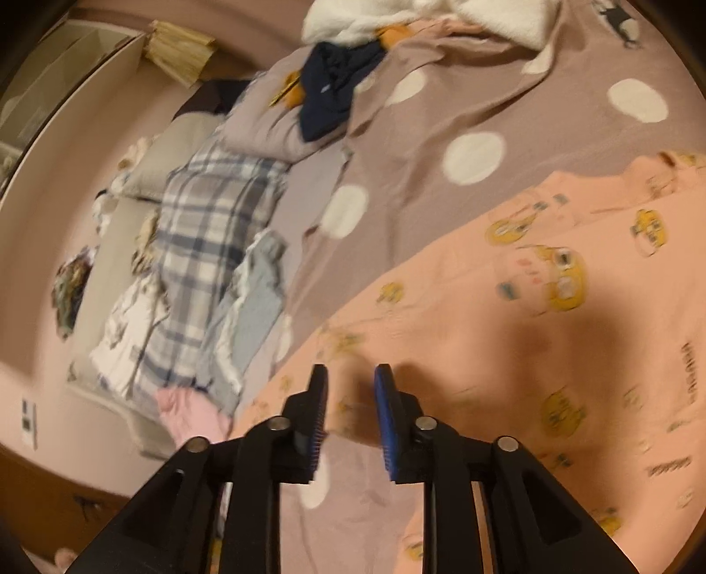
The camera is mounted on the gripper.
Query: How far apart are the spot at pixel (371, 118) and the spot at pixel (481, 476) in real space, point to point? Use a full sentence.
Result: The direct distance between the spot at pixel (371, 118) and the spot at pixel (481, 476) works out to 0.434 meters.
Query: How far apart are the spot at pixel (232, 330) and the spot at pixel (441, 228) in real space, point to point? Use a full sentence.
Result: The direct distance between the spot at pixel (232, 330) and the spot at pixel (441, 228) works out to 0.429 meters.
Query: How far apart are the spot at pixel (437, 232) and the spot at pixel (270, 104) in real space, point to point? Use a full sentence.
Result: The direct distance between the spot at pixel (437, 232) and the spot at pixel (270, 104) works out to 0.613 meters.
Query: Need depth of the spot at pixel (232, 330) from the camera. Use a full sentence.
Result: The camera depth at the spot at pixel (232, 330) is 0.502 meters.
Query: Depth difference? the spot at pixel (291, 148) vs. the spot at pixel (437, 232). Use a full sentence.
Result: In this image, the spot at pixel (291, 148) is behind the spot at pixel (437, 232) by roughly 0.327 meters.
Query: How far does the camera sit from the spot at pixel (270, 104)? Use a full sentence.
Result: From the viewpoint of this photo, the spot at pixel (270, 104) is 0.547 meters away.
